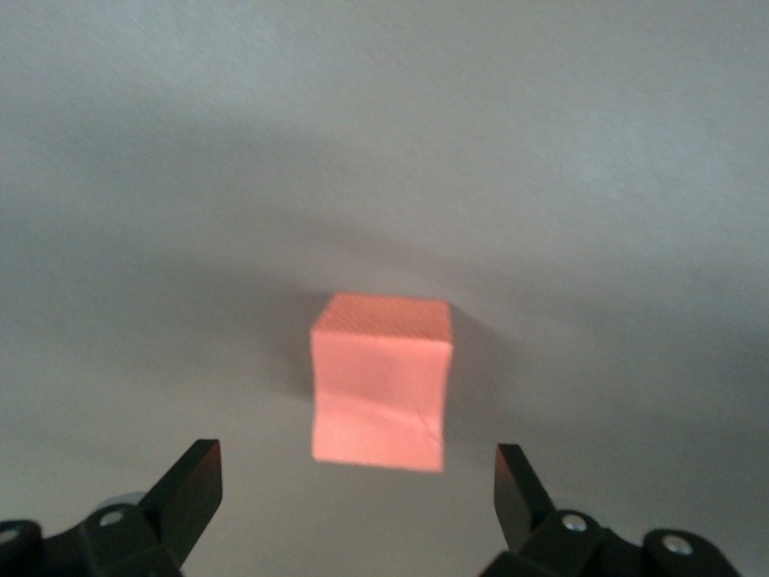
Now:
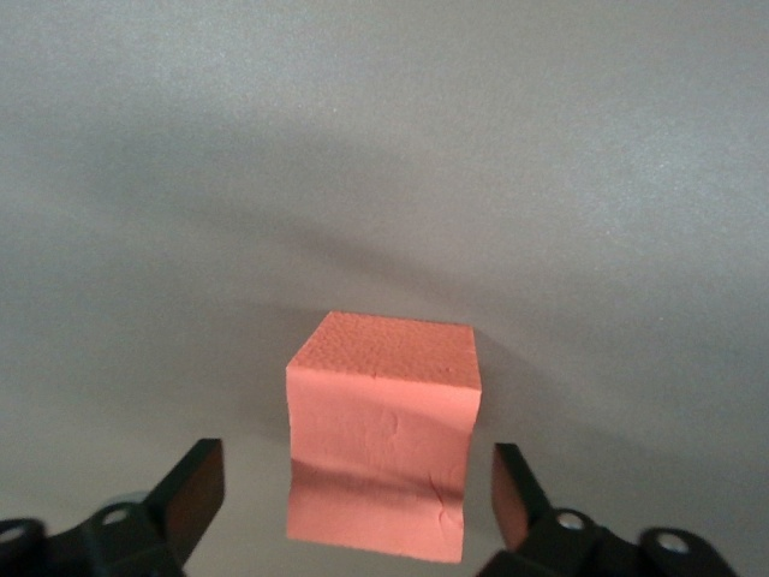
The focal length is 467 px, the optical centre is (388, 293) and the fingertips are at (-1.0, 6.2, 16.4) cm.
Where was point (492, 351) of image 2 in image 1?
[463, 320]
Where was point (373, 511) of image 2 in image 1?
[376, 434]
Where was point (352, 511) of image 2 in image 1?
[360, 434]
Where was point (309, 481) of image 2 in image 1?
[328, 413]
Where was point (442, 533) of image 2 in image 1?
[427, 449]
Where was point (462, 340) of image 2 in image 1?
[439, 312]
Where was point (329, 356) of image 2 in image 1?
[341, 323]
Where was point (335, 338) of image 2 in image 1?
[343, 311]
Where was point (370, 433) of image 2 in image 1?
[373, 377]
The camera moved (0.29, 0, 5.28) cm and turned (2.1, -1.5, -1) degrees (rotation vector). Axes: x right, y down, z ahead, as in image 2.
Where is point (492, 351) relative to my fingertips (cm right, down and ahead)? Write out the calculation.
In image 1: (463, 320)
Lens distortion: small
With the camera's turn undone = (463, 320) rotated by (-2.1, 1.5, 1) degrees = (475, 339)
Disparity in x = 475 - 492 = -17 px
Pixels from centre = 475 - 388 = 87 px
Depth = (focal length * move right - pixels from centre * move ahead) / disparity = (467 * 0.29 - 87 * 5.28) / (-17) = (135.43 - 459.36) / (-17) = -323.93 / (-17) = 19.1 cm
Right of the camera = (x - centre x) * depth / focal length = (492 - 388) * 19.1 / 467 = 4.3 cm
Down from the camera = (y - centre y) * depth / focal length = (351 - 293) * 19.1 / 467 = 2.4 cm
From the fingertips = (right, down, depth) - fingertips = (4.3, 2.4, 19.1) - (-1.0, 6.2, 16.4) = (5.3, -3.8, 2.7) cm
Between the fingers? no
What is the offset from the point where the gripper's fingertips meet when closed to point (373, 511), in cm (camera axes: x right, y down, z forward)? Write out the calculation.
In image 1: (376, 434)
Lens distortion: small
With the camera's turn undone = (376, 434) rotated by (-2.1, 1.5, 1) degrees = (386, 453)
Disparity in y = 453 - 511 = -58 px
Pixels from centre = 453 - 293 = 160 px
Depth = (focal length * move down - pixels from centre * move ahead) / disparity = (467 * 0 - 160 * 5.28) / (-58) = (0 - 844.8) / (-58) = -844.8 / (-58) = 14.6 cm
Right of the camera = (x - centre x) * depth / focal length = (373 - 388) * 14.6 / 467 = -0.5 cm
Down from the camera = (y - centre y) * depth / focal length = (511 - 293) * 14.6 / 467 = 6.8 cm
From the fingertips = (right, down, depth) - fingertips = (-0.5, 6.8, 14.6) - (-1.0, 6.2, 16.4) = (0.5, 0.6, -1.8) cm
Between the fingers? yes
